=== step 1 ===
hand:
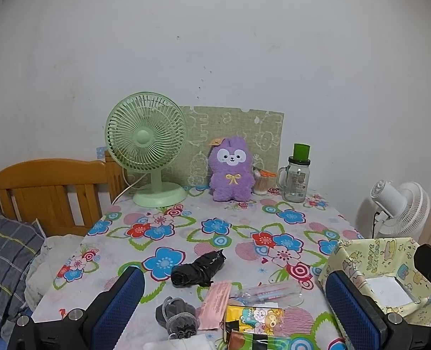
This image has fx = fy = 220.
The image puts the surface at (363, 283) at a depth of 199 millimeters.
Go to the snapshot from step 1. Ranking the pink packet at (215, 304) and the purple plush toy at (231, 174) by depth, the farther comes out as the purple plush toy.
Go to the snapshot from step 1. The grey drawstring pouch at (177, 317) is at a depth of 228 millimeters.
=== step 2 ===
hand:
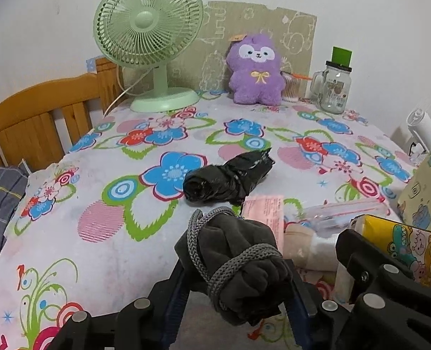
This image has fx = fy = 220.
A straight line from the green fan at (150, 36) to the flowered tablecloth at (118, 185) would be 291 millimeters long.
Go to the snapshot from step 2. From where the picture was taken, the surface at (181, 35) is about 363 millimeters away.
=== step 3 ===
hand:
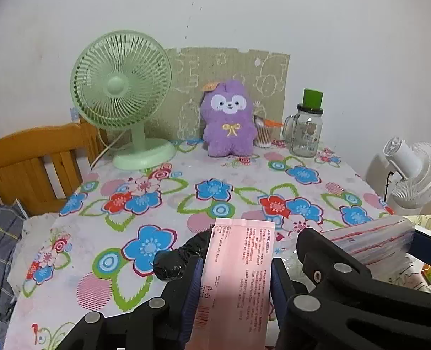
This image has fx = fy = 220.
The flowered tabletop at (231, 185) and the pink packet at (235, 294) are 353 millimeters apart.
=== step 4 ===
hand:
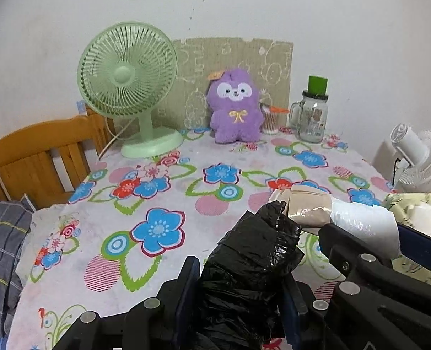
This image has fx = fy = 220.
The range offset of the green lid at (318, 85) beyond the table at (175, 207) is 148 millimeters.
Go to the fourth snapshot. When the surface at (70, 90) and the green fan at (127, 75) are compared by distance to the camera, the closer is the green fan at (127, 75).
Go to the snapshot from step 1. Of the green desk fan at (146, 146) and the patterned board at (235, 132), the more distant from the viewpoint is the patterned board.
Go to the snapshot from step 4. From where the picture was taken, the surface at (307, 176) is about 419 millimeters away.
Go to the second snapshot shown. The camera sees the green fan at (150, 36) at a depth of 341 millimeters.
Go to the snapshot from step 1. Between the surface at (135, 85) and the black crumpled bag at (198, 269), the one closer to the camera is the black crumpled bag at (198, 269).
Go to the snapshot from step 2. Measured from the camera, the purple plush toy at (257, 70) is 481 millimeters away.
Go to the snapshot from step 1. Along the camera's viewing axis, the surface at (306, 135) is 763 millimeters out.
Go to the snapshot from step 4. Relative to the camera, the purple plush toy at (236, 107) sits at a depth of 538 millimeters.
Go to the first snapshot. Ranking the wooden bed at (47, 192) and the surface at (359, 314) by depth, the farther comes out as the wooden bed at (47, 192).
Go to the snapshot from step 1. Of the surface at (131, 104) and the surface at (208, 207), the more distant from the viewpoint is the surface at (208, 207).
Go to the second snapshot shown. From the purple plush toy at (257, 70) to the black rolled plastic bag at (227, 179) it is 391 millimeters.
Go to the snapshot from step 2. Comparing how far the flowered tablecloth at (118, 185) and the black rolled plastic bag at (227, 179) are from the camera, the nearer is the black rolled plastic bag.
